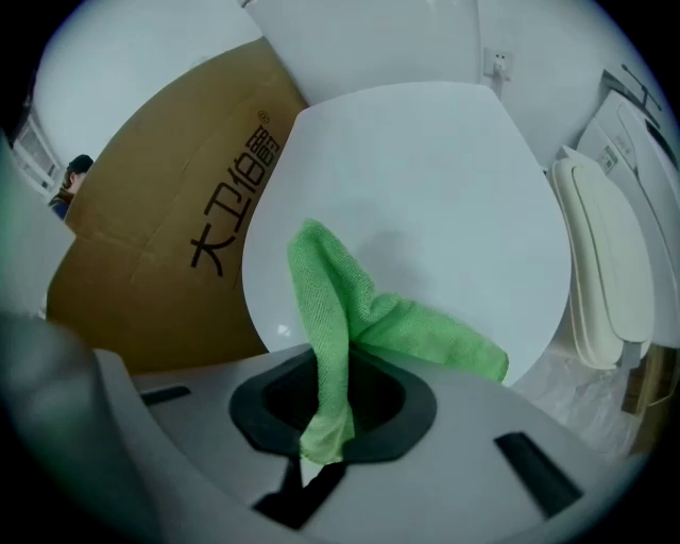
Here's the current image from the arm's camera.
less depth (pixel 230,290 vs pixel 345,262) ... pixel 345,262
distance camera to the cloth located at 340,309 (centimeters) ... 10
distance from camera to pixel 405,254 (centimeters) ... 12
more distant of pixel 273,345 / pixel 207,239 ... pixel 207,239
